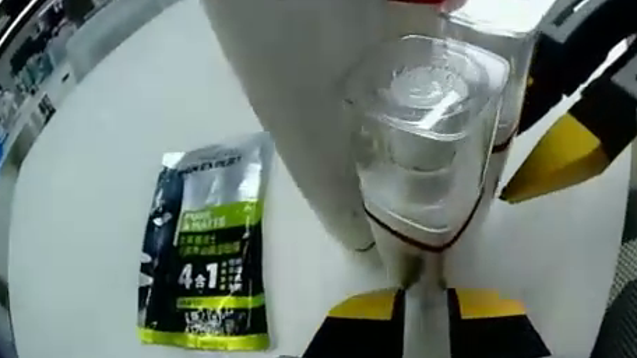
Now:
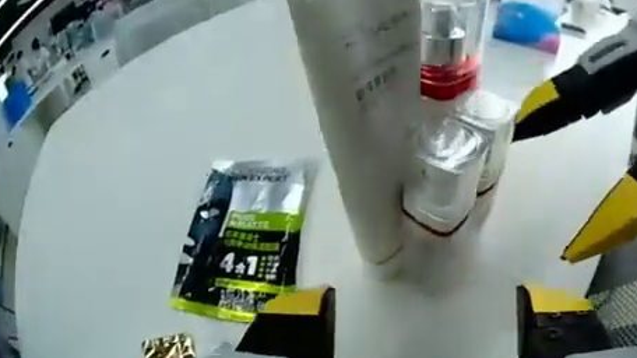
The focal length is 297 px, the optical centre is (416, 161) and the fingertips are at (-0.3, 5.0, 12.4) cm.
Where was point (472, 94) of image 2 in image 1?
out of view
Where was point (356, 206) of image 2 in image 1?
[308, 171]
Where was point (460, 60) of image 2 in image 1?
out of view
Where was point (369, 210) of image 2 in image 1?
[328, 172]
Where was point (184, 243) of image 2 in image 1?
[141, 260]
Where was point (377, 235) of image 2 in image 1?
[348, 207]
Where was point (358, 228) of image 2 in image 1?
[319, 202]
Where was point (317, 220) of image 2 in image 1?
[281, 204]
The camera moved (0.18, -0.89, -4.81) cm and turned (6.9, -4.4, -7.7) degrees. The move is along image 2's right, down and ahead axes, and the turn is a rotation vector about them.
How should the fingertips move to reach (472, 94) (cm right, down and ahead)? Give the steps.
Same point in image 1: out of view, so can't triangulate
Depth ~ 13.5 cm
Right of the camera ~ 2.7 cm
Down from the camera ~ -3.2 cm
From the fingertips = (right, down, depth) - fingertips = (2.7, -3.2, 13.5) - (-0.3, 5.0, 12.4) = (3.0, -8.2, 1.1) cm
Is that point where the fingertips would close? no
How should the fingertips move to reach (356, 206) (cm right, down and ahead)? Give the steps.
Same point in image 1: (308, 171)
Lens distortion: small
With the camera's turn undone = (308, 171) rotated by (-6.9, 4.4, 7.7) degrees = (330, 193)
Parallax in x = 330 - 356 = -26 px
Pixels from centre = 330 - 416 = -86 px
Depth = (focal length * move right - pixels from centre * move ahead) / parallax = (297 * 0.18 - (-86) * (-4.81)) / (-26) = (53.46 - 413.66) / (-26) = -360.2 / (-26) = 13.9 cm
Right of the camera = (x - centre x) * depth / focal length = (356 - 416) * 13.9 / 297 = -2.8 cm
Down from the camera = (y - centre y) * depth / focal length = (206 - 161) * 13.9 / 297 = 2.1 cm
From the fingertips = (right, down, depth) - fingertips = (-2.8, 2.1, 13.9) - (-0.3, 5.0, 12.4) = (-2.5, -2.9, 1.5) cm
Is that point where the fingertips would close? no
